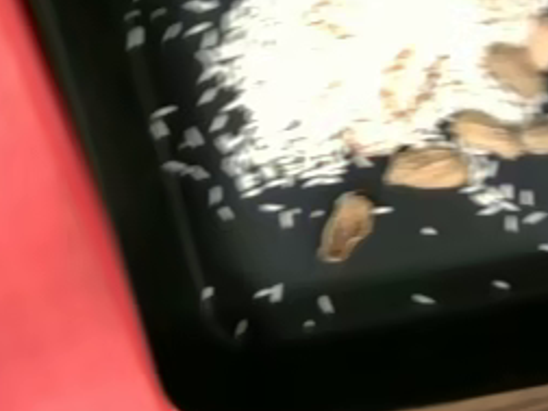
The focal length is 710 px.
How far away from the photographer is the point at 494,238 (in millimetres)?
244

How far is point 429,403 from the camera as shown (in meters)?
0.226

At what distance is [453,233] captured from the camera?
0.803 feet

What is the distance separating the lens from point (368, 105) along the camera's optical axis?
9.08 inches

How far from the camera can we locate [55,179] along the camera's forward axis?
25.1 centimetres

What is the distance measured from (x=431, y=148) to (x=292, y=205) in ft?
0.169

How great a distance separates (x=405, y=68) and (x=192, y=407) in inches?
5.07

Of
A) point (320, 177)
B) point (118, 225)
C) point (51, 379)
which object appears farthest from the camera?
point (51, 379)

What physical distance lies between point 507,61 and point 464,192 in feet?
0.153

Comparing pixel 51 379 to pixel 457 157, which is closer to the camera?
pixel 457 157

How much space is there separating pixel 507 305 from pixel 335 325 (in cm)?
6.1

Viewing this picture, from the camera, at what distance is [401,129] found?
231mm

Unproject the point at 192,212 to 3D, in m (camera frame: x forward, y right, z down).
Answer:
(0.252, -0.028, 0.002)

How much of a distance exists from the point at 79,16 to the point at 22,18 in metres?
0.025

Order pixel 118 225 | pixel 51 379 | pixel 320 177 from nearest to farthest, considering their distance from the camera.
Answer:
pixel 118 225
pixel 320 177
pixel 51 379

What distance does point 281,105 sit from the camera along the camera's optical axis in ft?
0.770

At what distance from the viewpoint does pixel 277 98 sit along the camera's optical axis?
0.234 metres

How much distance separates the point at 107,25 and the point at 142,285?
0.276ft

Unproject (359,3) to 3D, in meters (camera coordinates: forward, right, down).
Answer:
(0.220, 0.028, -0.065)

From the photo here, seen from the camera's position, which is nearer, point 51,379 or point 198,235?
point 198,235

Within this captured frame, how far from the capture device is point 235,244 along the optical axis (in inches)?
10.01

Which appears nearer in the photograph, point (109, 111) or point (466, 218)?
point (109, 111)

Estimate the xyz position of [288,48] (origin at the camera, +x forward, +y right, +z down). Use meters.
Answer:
(0.228, 0.005, -0.051)
